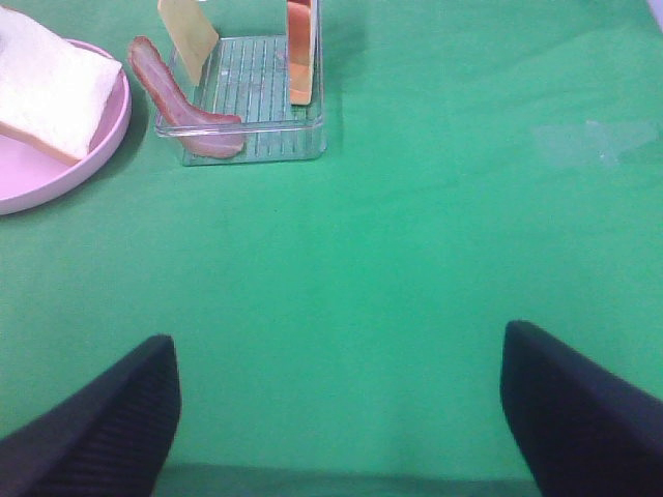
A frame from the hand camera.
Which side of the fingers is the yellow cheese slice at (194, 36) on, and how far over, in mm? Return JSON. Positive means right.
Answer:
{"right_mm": -117}
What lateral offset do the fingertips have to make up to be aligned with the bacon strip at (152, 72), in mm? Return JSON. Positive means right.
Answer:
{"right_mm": -127}
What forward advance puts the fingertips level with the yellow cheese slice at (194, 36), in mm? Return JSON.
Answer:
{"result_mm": 412}
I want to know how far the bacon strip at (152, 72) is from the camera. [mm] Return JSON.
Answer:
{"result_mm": 390}
